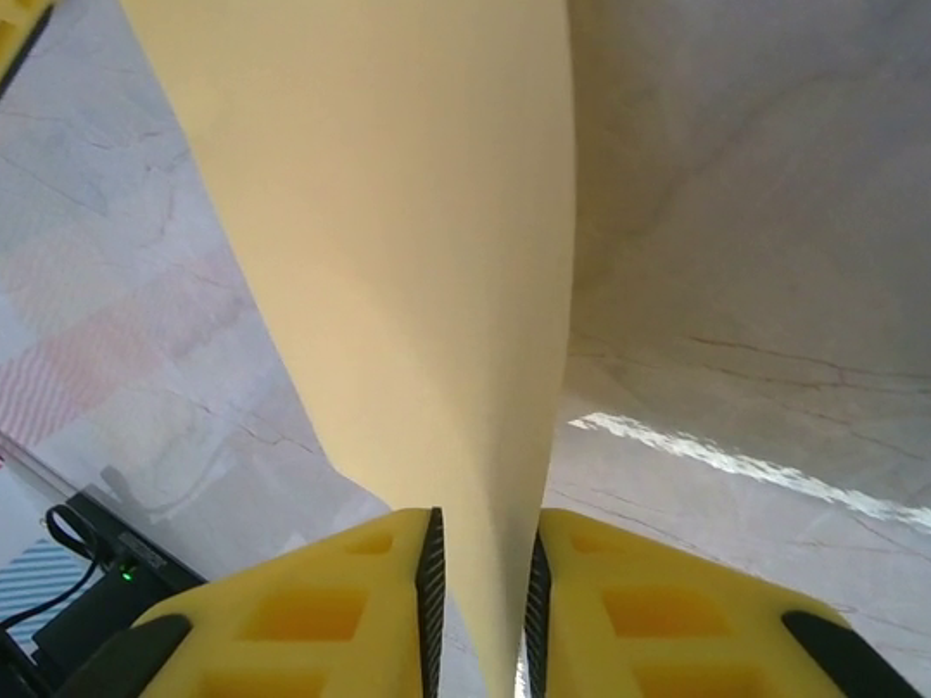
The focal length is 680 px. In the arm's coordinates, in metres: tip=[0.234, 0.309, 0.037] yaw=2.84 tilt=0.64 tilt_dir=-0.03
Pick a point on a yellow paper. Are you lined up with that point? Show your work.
Yellow paper: pixel (353, 31)
Spot straight below the gripper: (546, 460)
Error right in the picture ≈ -0.041 m
Error up in the picture ≈ 0.056 m
Picture right, in the arm's axes = (cos(yaw), sin(yaw)) = (cos(2.84), sin(2.84)) = (-0.955, 0.297)
Picture up, in the arm's axes = (-sin(yaw), cos(yaw)) = (-0.297, -0.955)
Move = error right × picture right + error up × picture up = -0.041 × (-0.955, 0.297) + 0.056 × (-0.297, -0.955) = (0.023, -0.066) m
New position = tip + move = (0.234, 0.309) + (0.023, -0.066) = (0.257, 0.243) m
Distance to move = √(0.023² + (-0.066)²) = 0.070 m
Lined up (within 0.02 m)? 0.070 ≥ 0.02, so no
